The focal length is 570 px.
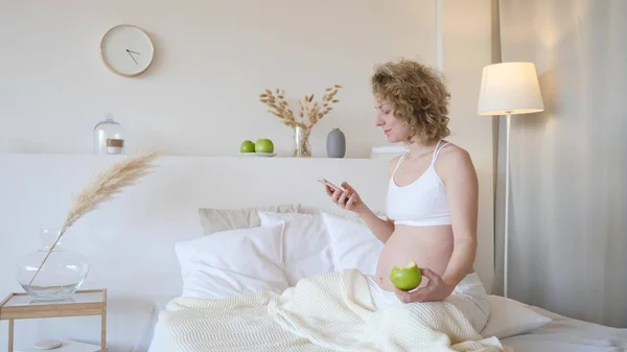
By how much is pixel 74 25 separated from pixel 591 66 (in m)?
2.47

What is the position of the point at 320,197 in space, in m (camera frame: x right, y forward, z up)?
(0.03, 2.83, -0.11)

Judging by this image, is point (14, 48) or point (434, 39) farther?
point (434, 39)

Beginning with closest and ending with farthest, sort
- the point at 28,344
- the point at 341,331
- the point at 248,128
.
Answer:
the point at 341,331
the point at 28,344
the point at 248,128

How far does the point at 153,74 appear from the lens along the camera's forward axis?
288 cm

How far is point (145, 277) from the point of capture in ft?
8.52

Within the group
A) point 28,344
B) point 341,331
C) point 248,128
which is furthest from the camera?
point 248,128

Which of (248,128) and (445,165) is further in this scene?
(248,128)

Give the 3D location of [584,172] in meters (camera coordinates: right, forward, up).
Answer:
(1.27, 2.67, 0.01)

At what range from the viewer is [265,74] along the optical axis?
3045mm

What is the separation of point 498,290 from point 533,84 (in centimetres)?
114

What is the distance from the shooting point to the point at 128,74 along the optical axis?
2.82m

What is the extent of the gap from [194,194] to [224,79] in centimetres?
67

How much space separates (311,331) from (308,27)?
1.97m

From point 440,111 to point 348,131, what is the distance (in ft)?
4.51

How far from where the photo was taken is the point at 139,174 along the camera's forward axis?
2.48 meters

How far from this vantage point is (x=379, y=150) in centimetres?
299

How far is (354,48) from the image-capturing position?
3.20 meters

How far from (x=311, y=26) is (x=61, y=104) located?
1357mm

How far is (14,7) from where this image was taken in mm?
2691

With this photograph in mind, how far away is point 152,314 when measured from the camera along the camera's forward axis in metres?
2.56

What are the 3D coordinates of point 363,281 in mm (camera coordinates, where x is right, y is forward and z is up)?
(153, 1751, -325)

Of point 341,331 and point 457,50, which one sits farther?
point 457,50
